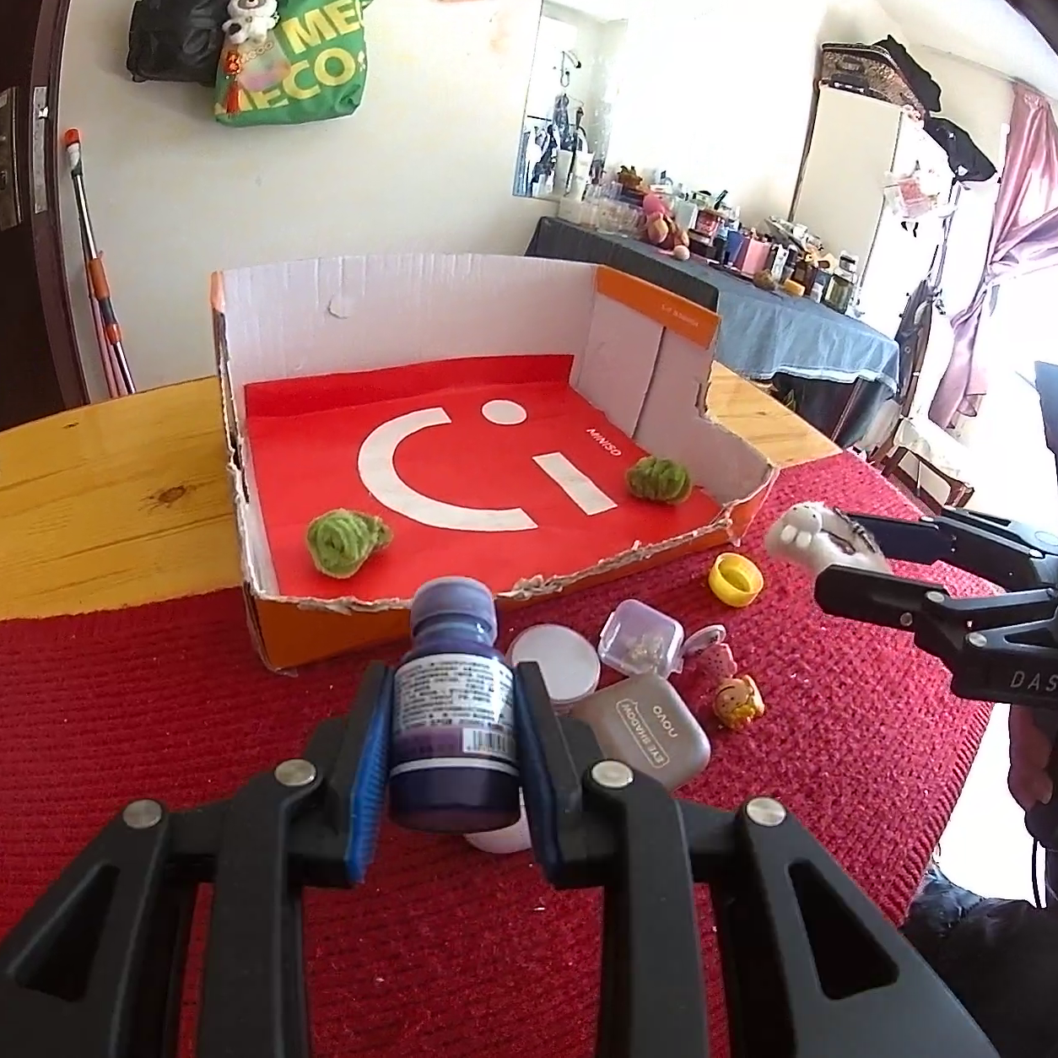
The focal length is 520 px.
Measure the width of the purple bottle at 452,704 from the image. Report lengths in cm. Tell me briefly. Looks like 2.5 cm.
Checking: how far is the purple bottle at 452,704 from my camera right now? Report lengths in cm. Tell me briefly. Roughly 9.7 cm from the viewpoint.
